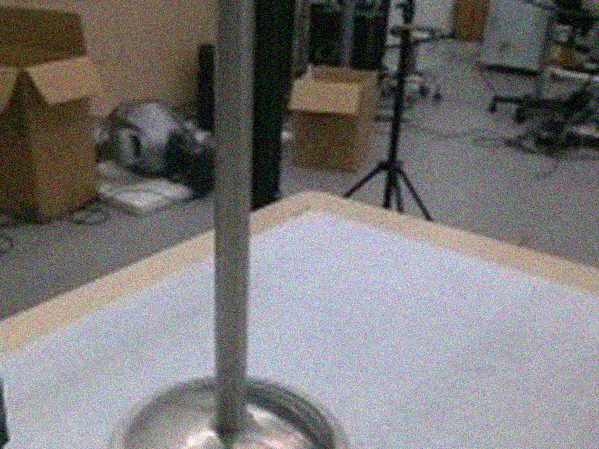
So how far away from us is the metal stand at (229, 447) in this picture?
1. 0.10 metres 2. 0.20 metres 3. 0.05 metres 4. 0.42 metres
4
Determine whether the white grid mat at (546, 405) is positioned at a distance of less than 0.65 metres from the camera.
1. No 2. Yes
2
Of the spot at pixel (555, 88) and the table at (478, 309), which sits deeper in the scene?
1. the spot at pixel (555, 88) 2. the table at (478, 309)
1
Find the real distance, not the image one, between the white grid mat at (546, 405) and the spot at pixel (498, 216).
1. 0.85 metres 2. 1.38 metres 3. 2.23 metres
3
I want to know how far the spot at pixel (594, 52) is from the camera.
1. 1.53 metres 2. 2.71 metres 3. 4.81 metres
3
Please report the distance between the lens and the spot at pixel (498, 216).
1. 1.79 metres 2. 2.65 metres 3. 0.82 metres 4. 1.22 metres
2
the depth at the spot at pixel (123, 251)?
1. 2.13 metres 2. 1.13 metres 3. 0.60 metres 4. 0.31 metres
1
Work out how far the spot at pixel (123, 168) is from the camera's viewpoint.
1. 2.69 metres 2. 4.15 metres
1
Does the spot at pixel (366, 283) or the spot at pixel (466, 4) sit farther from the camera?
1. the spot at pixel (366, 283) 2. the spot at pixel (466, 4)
2
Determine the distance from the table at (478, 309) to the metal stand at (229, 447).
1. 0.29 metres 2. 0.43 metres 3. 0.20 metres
1
